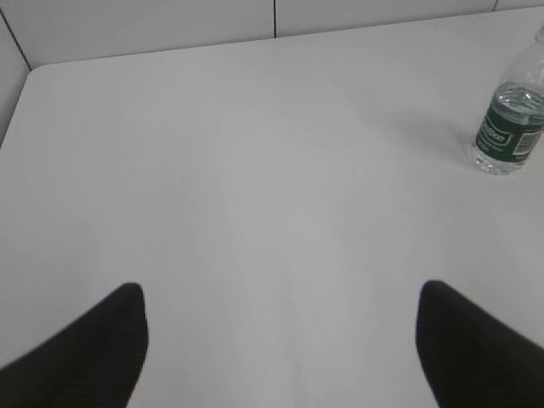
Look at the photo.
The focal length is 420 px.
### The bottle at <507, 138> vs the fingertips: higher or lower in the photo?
higher

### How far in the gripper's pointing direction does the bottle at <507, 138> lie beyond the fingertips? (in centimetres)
31.1 cm

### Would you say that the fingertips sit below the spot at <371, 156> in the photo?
yes

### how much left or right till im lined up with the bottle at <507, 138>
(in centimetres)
22.8 cm right

